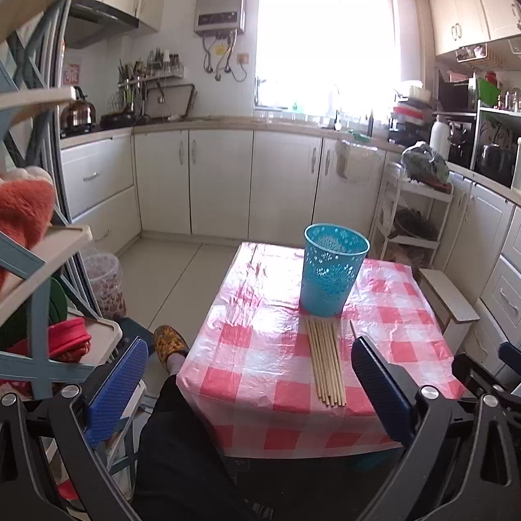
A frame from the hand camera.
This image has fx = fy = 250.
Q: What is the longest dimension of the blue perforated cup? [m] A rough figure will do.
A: Roughly 0.19m
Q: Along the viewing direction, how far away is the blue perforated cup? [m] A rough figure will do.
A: Roughly 0.45m
